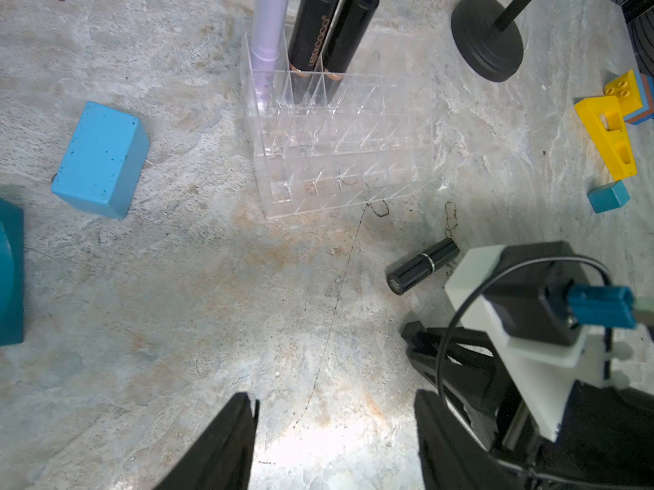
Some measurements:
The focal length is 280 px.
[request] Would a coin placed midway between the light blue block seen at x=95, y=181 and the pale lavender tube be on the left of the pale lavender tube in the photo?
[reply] yes
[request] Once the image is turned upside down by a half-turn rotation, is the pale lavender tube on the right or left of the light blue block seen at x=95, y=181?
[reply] left
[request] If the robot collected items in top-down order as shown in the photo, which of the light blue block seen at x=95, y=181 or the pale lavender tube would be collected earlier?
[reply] the pale lavender tube
